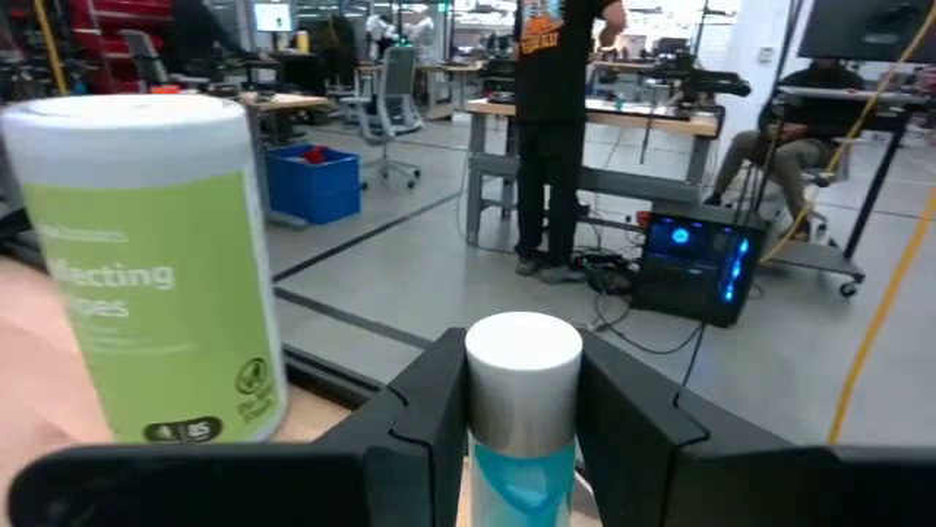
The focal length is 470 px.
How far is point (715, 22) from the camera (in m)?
3.838
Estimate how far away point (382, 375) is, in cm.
168.6
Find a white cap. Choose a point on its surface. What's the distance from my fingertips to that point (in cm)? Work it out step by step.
Where the fingertips would meet: pixel (516, 345), depth ≈ 10.9 cm
White cap: pixel (524, 344), depth ≈ 8.9 cm
Ahead = object depth − fingertip depth = 8.9 − 10.9 = -2.0 cm
Right of the fingertips ≈ 0.0 cm
Down from the fingertips ≈ -0.4 cm
Total distance = √(ahead² + right² + down²) = √((-2.0)² + 0.0² + (-0.4)²) = 2.0 cm
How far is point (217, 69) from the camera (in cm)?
297.6
